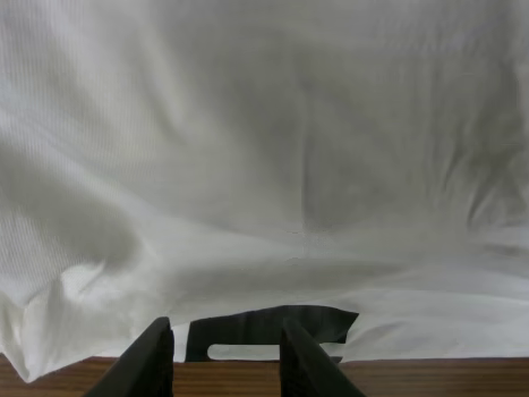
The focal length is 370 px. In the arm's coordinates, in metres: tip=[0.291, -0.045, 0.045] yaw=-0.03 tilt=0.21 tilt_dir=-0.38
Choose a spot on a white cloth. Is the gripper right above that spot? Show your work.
White cloth: at (192, 159)
Going straight down, the gripper lands at: (197, 215)
Error right in the image ≈ -0.002 m
Error up in the image ≈ 0.024 m
Image right, in the arm's axes = (cos(yaw), sin(yaw)) = (cos(-0.03), sin(-0.03)) = (1.000, -0.030)
Image up, in the arm's axes = (-sin(yaw), cos(yaw)) = (0.030, 1.000)
Move = error right · image right + error up · image up = -0.002 · (1.000, -0.030) + 0.024 · (0.030, 1.000) = (-0.001, 0.024) m
New position = tip + move = (0.291, -0.045) + (-0.001, 0.024) = (0.290, -0.021) m
Length of the move = √((-0.001)² + 0.024²) = 0.024 m
Lined up (within 0.02 m)? 0.024 ≥ 0.02, so no
